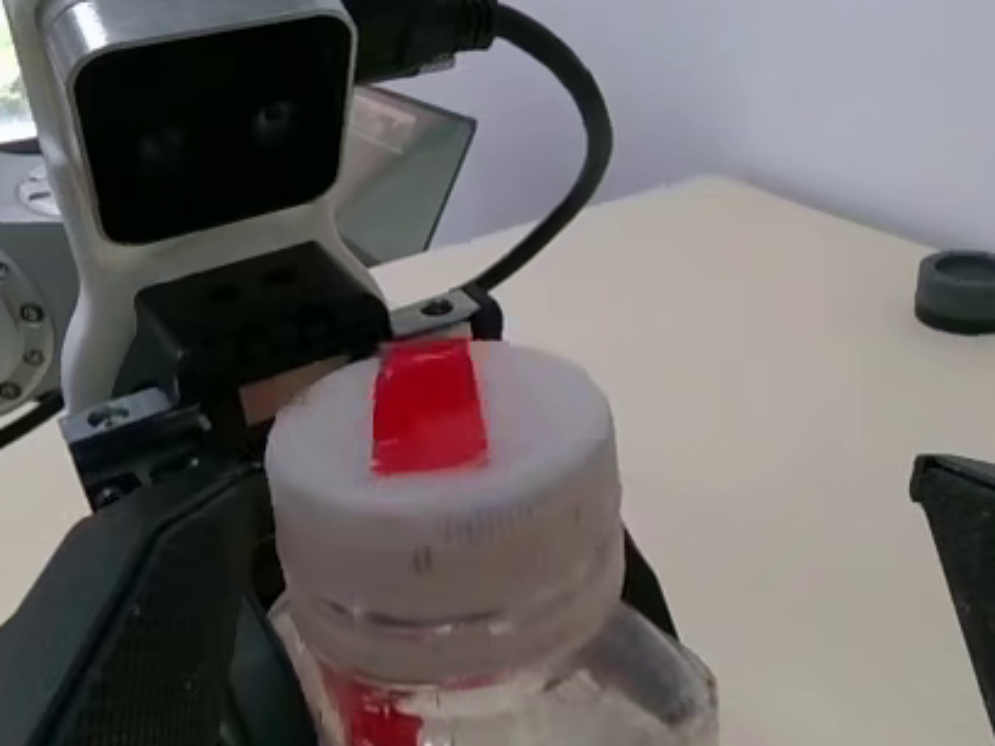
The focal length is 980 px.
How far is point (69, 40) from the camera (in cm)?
13.0
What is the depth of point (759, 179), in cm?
91.2
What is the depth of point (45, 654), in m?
0.07
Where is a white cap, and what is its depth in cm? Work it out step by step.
Pixel: (457, 571)
Edges: (279, 538), (617, 489)
Span in pixels = √((617 − 279)² + (538 − 489)²) = 342 px
Actual span ≈ 3.9 cm
Depth = focal length × actual span ÷ span in pixels = 980 × 3.9 ÷ 342 = 11.2 cm
